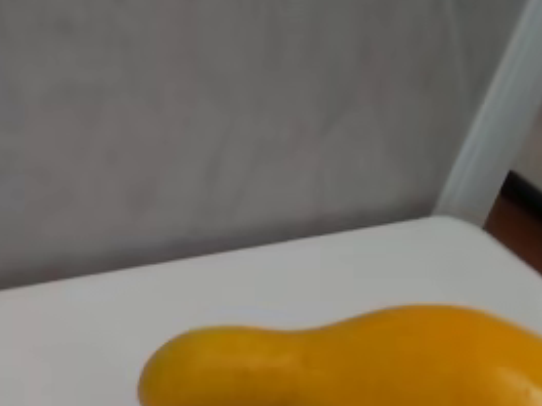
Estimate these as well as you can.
- range to the point at [220, 189]: 663 mm.
- distant one of the point at [255, 265], the point at [54, 138]: The point at [255, 265].
- depth to the point at [497, 138]: 832 mm.
- closer to viewer the point at [44, 308] vs the point at [475, 226]: The point at [44, 308].
- the point at [56, 54] depth from viewpoint: 541 mm.
